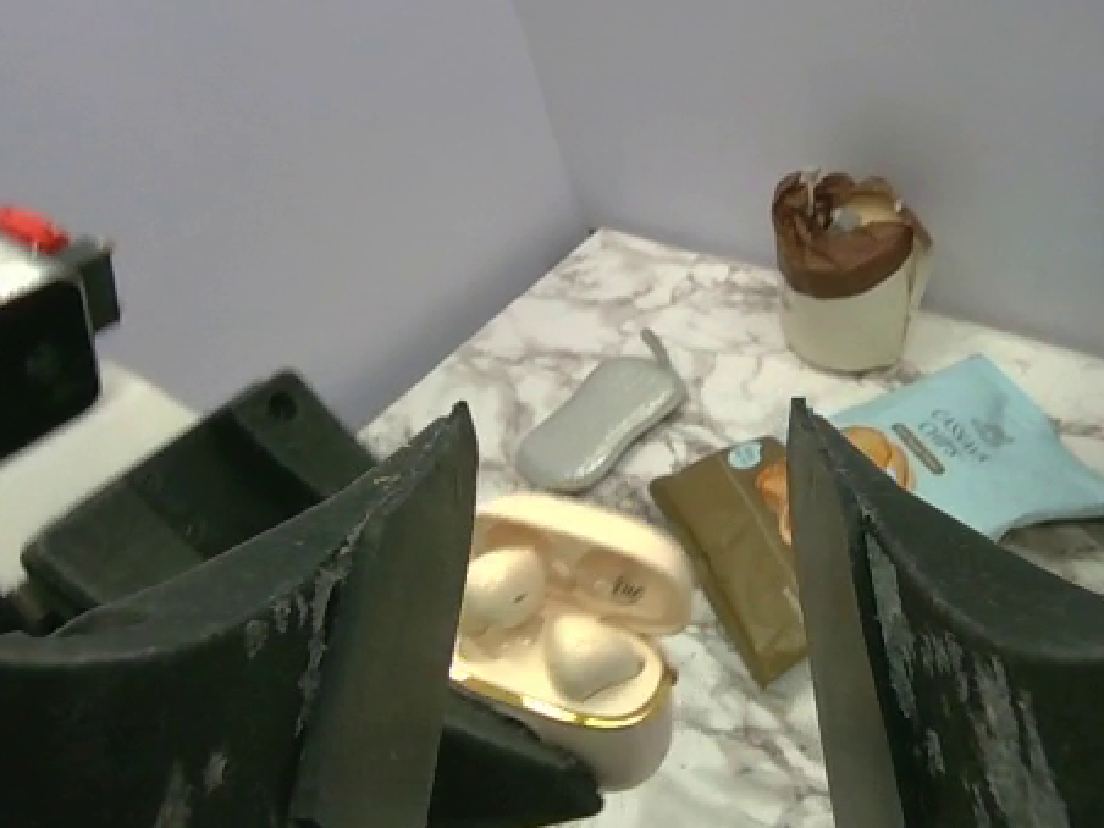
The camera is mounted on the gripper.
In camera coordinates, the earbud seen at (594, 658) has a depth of 18 cm.
